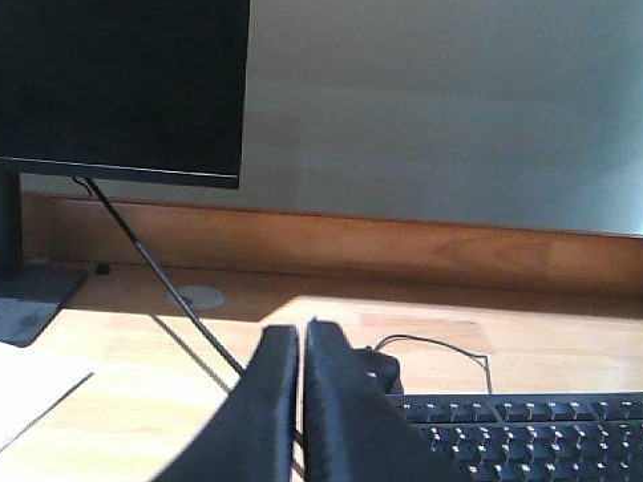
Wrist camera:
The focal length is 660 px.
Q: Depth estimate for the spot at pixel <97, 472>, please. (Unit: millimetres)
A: 472 millimetres
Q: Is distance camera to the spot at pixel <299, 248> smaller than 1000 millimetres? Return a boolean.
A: True
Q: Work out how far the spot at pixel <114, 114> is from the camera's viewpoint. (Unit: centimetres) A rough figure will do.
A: 60 centimetres
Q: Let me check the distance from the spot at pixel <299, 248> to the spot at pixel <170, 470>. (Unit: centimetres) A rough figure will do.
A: 76 centimetres
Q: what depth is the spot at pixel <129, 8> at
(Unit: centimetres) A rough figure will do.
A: 57 centimetres
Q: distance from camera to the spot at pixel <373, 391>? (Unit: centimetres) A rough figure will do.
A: 9 centimetres
